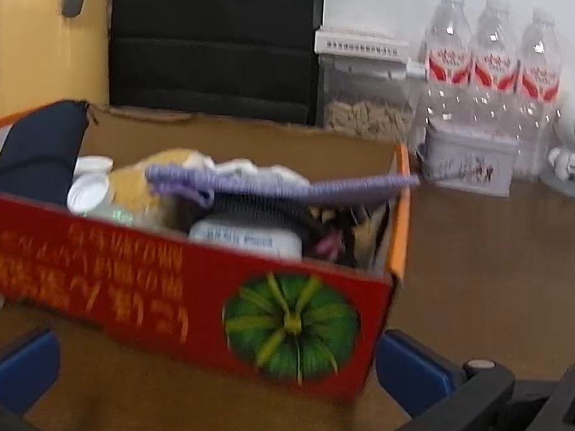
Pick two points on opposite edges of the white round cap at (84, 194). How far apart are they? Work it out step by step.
Actual size ≈ 3.0 cm
Endpoints: (66, 203), (109, 182)
Apparent size = √((109 - 66)² + (203 - 182)²) = 48 px
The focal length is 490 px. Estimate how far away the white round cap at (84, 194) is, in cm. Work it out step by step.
Distance from the camera = focal length · actual size / apparent size = 490 · 3.0 / 48 = 30.6 cm
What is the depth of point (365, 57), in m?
0.47
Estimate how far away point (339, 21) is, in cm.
59.5
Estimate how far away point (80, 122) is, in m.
0.33
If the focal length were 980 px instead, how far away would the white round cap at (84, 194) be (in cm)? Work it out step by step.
Distance from the camera = focal length · actual size / apparent size = 980 · 3.0 / 48 = 61.2 cm
